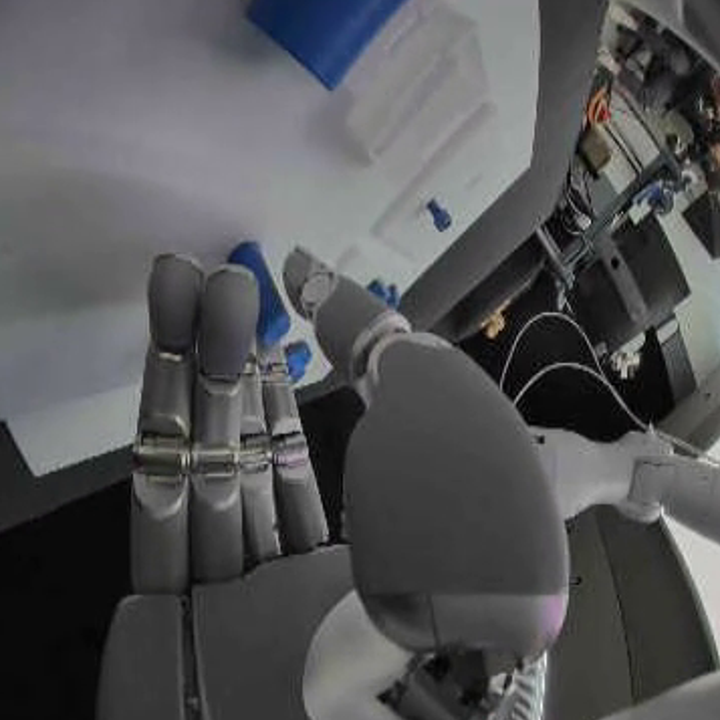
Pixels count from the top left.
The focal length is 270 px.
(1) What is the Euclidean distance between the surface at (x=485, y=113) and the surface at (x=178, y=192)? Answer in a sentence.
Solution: Taking depth into account, the surface at (x=485, y=113) and the surface at (x=178, y=192) are 18.8 centimeters apart.
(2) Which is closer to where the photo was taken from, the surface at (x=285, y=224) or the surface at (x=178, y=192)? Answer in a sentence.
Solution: Checking the surface at (x=285, y=224) against the surface at (x=178, y=192), the one with less depth is the surface at (x=178, y=192).
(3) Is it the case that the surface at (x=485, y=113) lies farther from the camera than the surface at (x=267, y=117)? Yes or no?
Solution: Yes
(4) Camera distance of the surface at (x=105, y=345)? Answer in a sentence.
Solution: Along the camera's viewing axis, the surface at (x=105, y=345) is 9.5 centimeters out.
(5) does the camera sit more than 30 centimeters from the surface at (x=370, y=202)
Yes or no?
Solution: No
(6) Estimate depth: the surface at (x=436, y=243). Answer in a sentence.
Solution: The surface at (x=436, y=243) is at a depth of 28.6 centimeters.
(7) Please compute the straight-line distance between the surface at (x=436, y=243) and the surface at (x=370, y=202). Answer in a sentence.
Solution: The distance separating the surface at (x=436, y=243) and the surface at (x=370, y=202) is roughly 14.3 centimeters.
